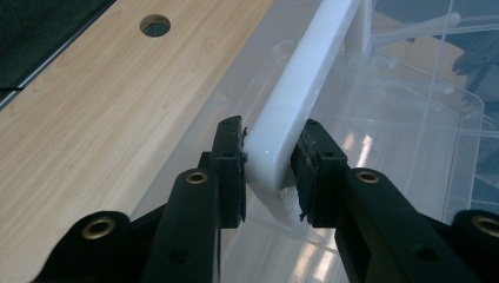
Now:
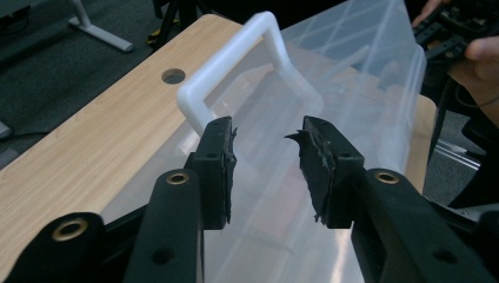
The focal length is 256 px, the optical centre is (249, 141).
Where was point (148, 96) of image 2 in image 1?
[126, 54]
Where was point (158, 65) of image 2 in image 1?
[133, 10]
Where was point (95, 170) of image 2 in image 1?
[72, 157]
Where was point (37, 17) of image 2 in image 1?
out of view
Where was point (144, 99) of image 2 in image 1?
[120, 59]
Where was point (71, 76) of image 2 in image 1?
[23, 15]
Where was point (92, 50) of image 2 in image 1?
out of view
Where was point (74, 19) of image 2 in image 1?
out of view
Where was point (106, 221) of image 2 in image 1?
hidden
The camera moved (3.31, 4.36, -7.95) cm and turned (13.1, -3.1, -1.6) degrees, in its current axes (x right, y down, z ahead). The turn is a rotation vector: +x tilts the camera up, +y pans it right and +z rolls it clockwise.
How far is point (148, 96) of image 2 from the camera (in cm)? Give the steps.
Same point in image 1: (126, 54)
Lens distortion: small
Without the rotation = (126, 54) rotated by (-13.1, 3.1, 1.6) degrees = (150, 114)
Parallax in y = 114 − 96 = 18 px
Pixels from centre = 114 − 141 = -27 px
Depth = (focal length × move down − pixels from centre × move ahead) ÷ parallax = (256 × 4.36 − (-27) × (-7.95)) ÷ 18 = (1116.16 − 214.65) ÷ 18 = 901.51 ÷ 18 = 50.1 cm
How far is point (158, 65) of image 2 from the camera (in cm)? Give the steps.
Same point in image 1: (133, 10)
Lens distortion: small
Without the rotation = (133, 10) rotated by (-13.1, 3.1, 1.6) degrees = (161, 76)
Parallax in y = 76 − 65 = 11 px
Pixels from centre = 76 − 141 = -65 px
Depth = (focal length × move down − pixels from centre × move ahead) ÷ parallax = (256 × 4.36 − (-65) × (-7.95)) ÷ 11 = (1116.16 − 516.75) ÷ 11 = 599.41 ÷ 11 = 54.5 cm
